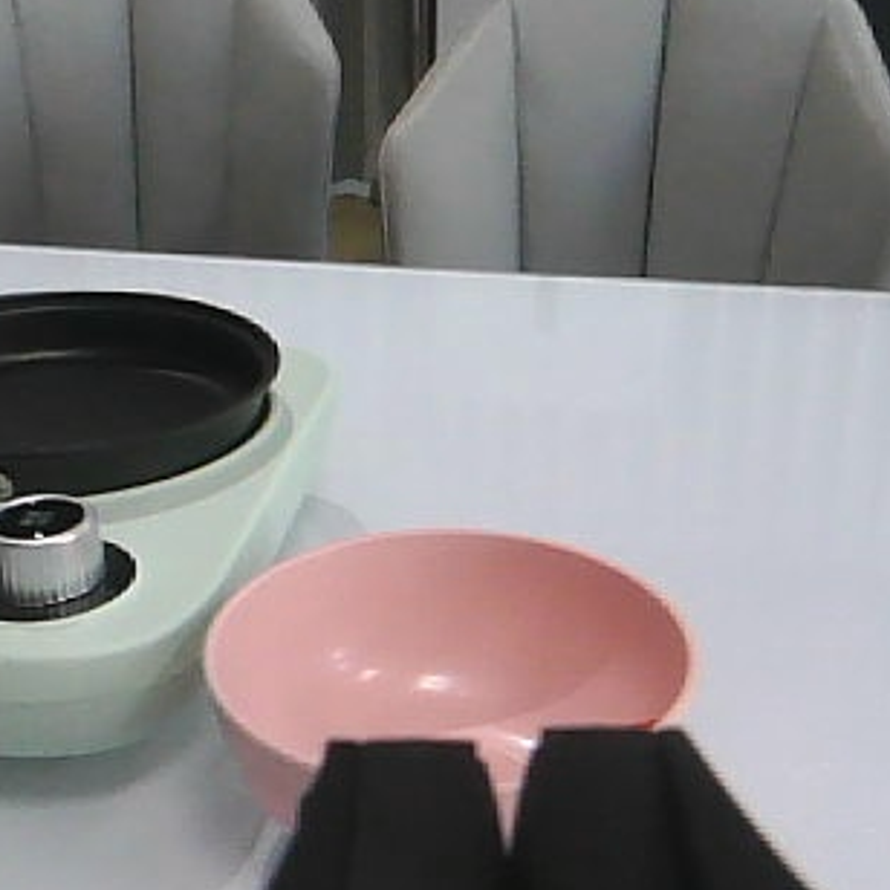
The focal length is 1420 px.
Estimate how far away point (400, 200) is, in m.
1.278
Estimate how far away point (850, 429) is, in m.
0.689
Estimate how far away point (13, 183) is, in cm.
172.5
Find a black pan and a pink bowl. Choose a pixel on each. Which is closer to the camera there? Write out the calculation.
Black pan: pixel (50, 391), depth ≈ 55.2 cm
Pink bowl: pixel (429, 631), depth ≈ 43.9 cm
Compare the depths: 43.9 < 55.2
Closer: pink bowl
